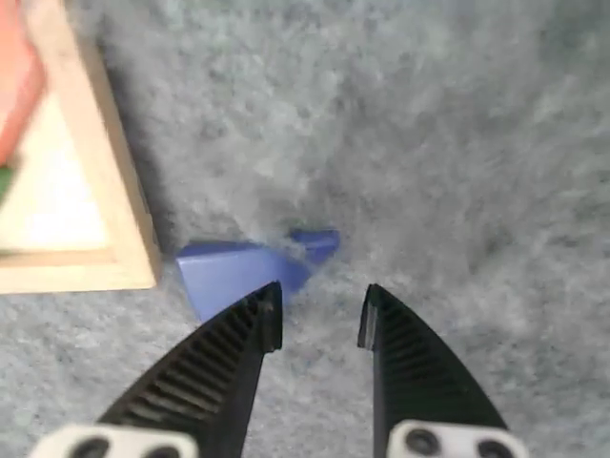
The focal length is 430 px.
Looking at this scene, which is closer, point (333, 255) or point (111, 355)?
point (333, 255)

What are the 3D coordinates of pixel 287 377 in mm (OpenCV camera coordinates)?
(-4, 54, 152)

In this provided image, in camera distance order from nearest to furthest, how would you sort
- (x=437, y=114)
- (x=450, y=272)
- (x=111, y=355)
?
(x=437, y=114) < (x=450, y=272) < (x=111, y=355)

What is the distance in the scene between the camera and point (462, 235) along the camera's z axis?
119mm

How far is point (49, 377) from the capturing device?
0.527 ft

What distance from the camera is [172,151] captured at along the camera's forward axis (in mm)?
113

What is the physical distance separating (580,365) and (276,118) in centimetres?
12.3

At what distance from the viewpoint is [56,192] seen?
119 mm

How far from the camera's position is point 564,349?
0.136m

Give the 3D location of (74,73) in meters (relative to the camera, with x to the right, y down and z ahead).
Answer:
(-0.050, -0.033, 0.096)

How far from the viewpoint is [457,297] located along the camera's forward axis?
12.9cm

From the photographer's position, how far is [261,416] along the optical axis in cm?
16.3

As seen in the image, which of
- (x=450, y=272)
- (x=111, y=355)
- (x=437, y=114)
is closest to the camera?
(x=437, y=114)

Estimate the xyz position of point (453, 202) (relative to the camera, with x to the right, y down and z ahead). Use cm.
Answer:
(4.0, -0.6, 11.4)

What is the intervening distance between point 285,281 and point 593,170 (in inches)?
3.39

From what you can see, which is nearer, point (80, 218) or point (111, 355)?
point (80, 218)

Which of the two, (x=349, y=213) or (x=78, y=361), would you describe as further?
(x=78, y=361)

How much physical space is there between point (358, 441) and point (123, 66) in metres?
0.149

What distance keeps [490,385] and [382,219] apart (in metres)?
0.074

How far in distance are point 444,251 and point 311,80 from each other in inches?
2.35

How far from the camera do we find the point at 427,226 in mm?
118

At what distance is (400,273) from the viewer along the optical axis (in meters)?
0.127
